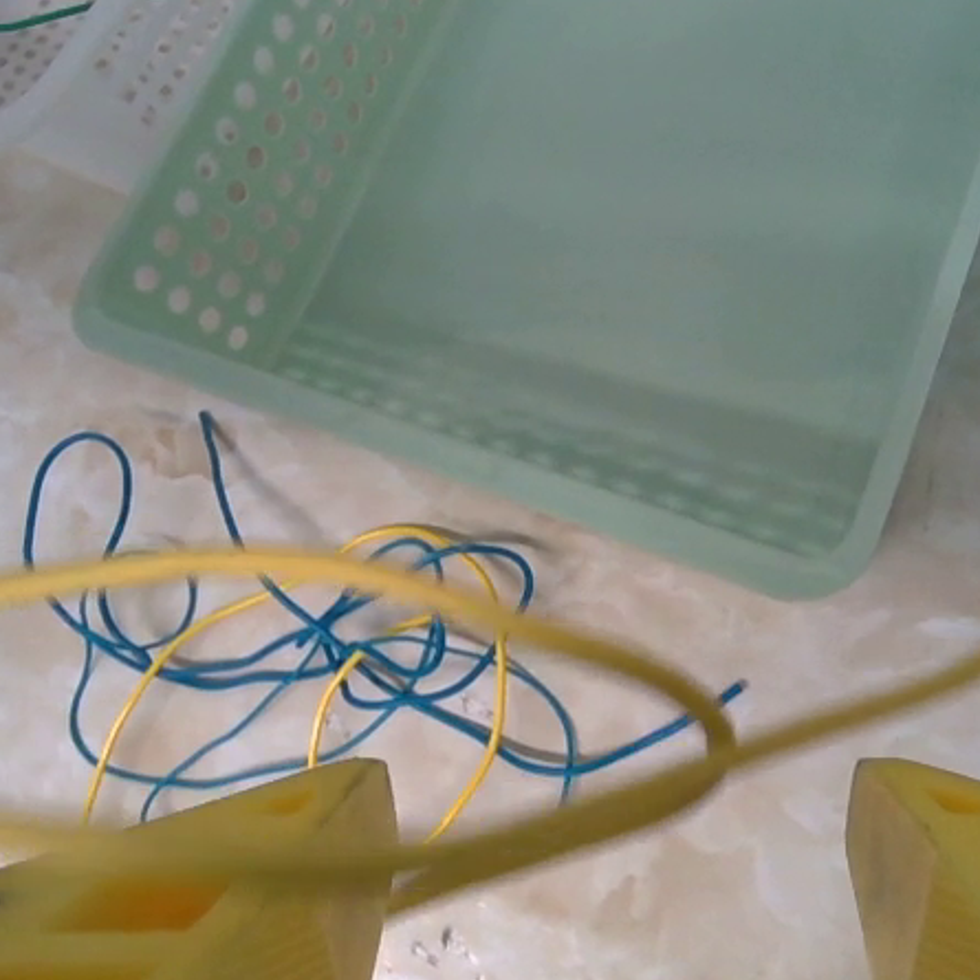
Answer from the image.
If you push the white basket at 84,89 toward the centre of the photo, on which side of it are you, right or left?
left

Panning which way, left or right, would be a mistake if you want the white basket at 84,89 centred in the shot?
right

